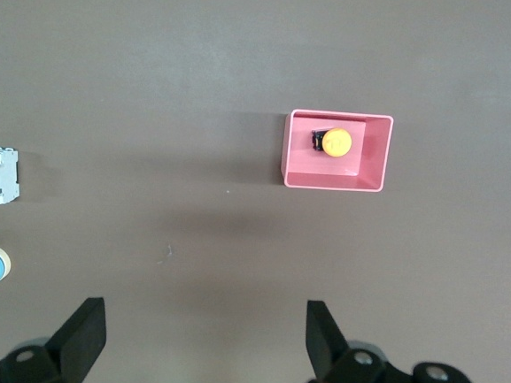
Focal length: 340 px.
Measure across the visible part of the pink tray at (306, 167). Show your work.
True size ≈ 15.1 cm
Opposite edges: (283, 147), (387, 155)
Apparent size = sqrt((387 - 283)^2 + (155 - 147)^2) = 104 px
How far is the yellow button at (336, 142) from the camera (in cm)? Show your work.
True size ≈ 3.8 cm
Opposite edges: (336, 128), (336, 157)
Apparent size = 157 - 128 = 29 px
Depth = focal length * true size / apparent size = 340 * 3.8 / 29 = 44.6 cm
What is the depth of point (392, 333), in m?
0.629
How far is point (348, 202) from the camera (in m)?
0.570
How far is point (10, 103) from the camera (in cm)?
51.0
